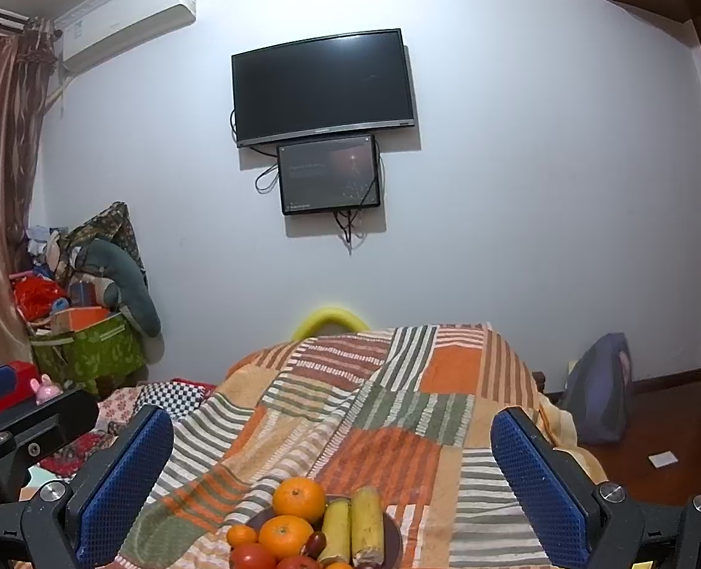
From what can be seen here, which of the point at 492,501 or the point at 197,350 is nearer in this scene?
the point at 492,501

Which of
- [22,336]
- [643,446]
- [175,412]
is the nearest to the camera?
[175,412]

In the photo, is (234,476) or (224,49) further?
(224,49)

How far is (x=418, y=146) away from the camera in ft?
4.803

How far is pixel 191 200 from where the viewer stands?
1608 mm

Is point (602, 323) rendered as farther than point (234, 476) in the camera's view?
Yes

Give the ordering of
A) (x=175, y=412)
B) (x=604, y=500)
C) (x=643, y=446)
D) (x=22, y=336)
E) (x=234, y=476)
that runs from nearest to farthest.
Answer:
(x=604, y=500) < (x=234, y=476) < (x=175, y=412) < (x=643, y=446) < (x=22, y=336)

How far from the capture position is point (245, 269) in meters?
1.643

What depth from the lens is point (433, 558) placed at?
13.26 inches

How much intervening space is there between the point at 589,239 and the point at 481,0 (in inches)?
46.08

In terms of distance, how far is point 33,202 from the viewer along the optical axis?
1.631m

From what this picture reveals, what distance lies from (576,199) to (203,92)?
5.674 ft

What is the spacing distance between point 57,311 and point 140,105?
3.544 feet

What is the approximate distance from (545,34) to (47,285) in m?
2.597

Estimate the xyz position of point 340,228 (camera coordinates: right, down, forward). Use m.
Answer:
(-0.042, -0.232, 1.565)

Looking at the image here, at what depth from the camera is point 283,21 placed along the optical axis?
140.5cm

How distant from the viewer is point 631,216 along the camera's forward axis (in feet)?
4.568

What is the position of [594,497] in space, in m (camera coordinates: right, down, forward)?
(0.057, 0.048, 0.064)

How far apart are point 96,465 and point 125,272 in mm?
1781

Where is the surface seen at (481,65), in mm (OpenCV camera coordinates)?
(565, -932, 1360)

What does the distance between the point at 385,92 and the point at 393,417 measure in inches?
48.33

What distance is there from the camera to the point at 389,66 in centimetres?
134.1

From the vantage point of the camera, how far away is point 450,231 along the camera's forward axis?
1.514 meters
